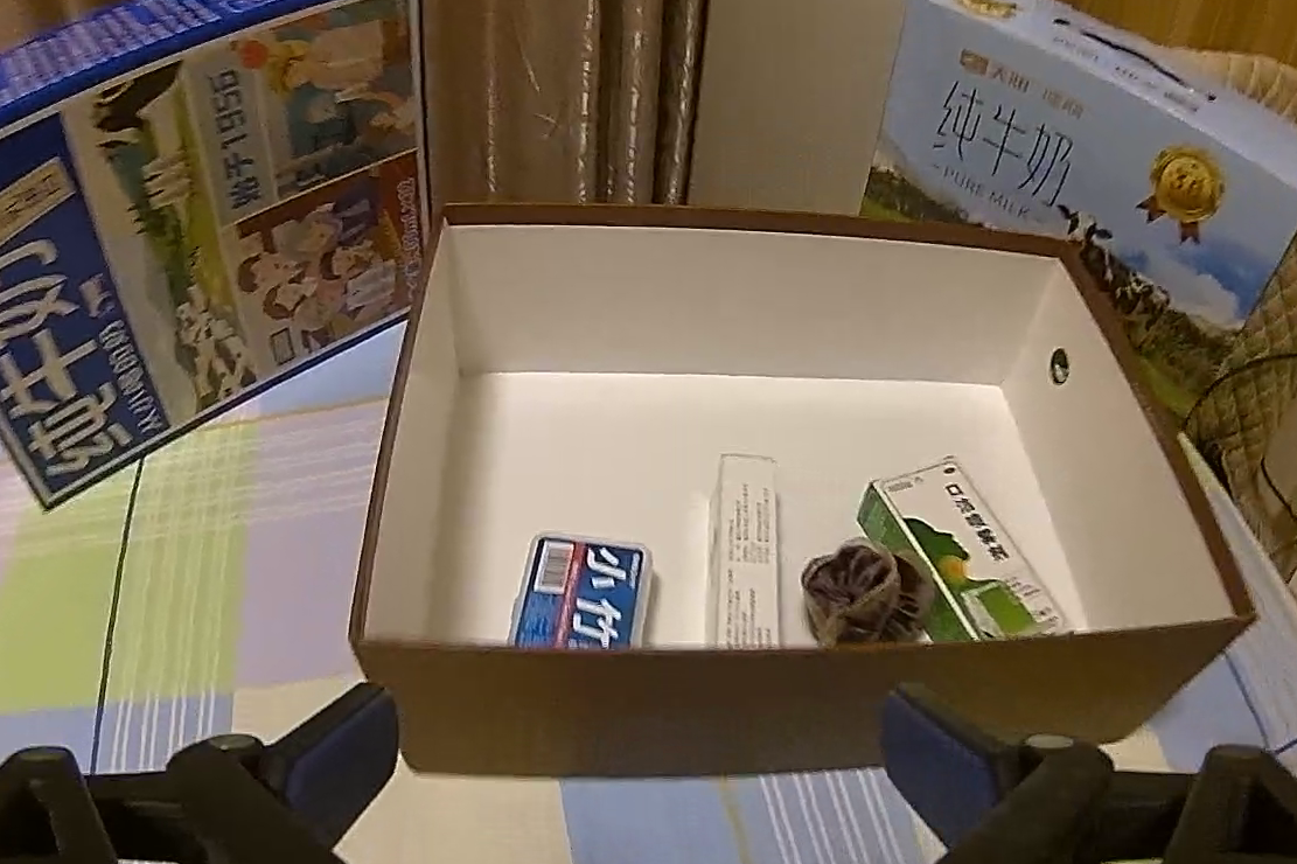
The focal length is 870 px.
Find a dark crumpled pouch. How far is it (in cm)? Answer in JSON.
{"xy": [855, 592], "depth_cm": 36.8}
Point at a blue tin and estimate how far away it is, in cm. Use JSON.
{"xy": [586, 592], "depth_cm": 37.7}
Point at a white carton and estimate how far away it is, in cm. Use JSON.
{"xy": [750, 549], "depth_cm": 38.9}
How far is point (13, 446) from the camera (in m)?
0.37
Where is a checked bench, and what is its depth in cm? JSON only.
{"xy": [116, 631], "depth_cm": 37.4}
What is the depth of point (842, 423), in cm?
49.6
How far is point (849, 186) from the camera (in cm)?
91.8
